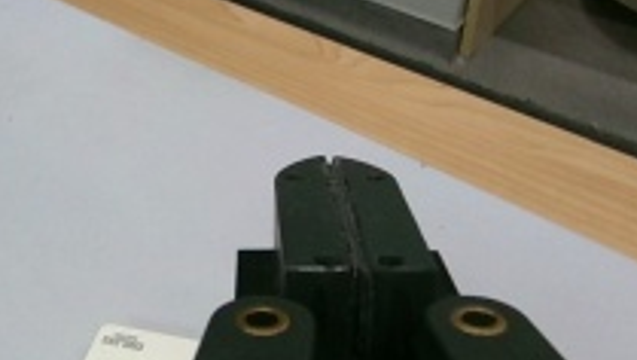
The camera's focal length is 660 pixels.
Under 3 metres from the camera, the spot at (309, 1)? Yes
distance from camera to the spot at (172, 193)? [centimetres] 31.6
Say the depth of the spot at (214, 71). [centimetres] 39.4
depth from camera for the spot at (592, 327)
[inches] 10.6
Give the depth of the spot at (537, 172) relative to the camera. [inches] 14.5
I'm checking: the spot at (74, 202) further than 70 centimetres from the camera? No
